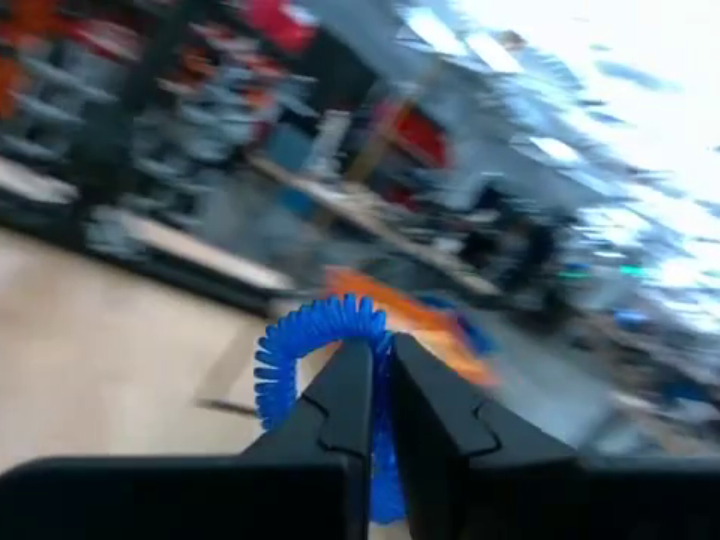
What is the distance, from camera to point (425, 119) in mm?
4137

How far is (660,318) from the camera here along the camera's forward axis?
177.57 inches

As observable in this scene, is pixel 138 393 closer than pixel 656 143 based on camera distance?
Yes

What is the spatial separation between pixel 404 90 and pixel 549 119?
1.23 meters

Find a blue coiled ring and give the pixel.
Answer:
(294, 353)

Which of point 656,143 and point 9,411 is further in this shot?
point 656,143

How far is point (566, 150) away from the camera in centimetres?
418.1

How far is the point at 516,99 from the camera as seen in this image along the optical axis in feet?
13.44

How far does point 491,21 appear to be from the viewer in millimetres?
3936

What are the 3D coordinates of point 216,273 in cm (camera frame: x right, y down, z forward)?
(-21.8, 0.6, 72.4)

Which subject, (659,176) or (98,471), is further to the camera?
(659,176)

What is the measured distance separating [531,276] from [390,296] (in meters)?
4.36

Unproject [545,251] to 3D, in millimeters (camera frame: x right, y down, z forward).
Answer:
(1655, -168, 4498)

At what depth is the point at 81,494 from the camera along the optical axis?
0.03 metres

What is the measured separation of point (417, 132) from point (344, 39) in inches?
37.90

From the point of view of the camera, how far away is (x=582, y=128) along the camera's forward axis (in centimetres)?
410.3

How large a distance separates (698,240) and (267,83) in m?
3.85

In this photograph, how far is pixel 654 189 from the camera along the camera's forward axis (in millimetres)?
4145
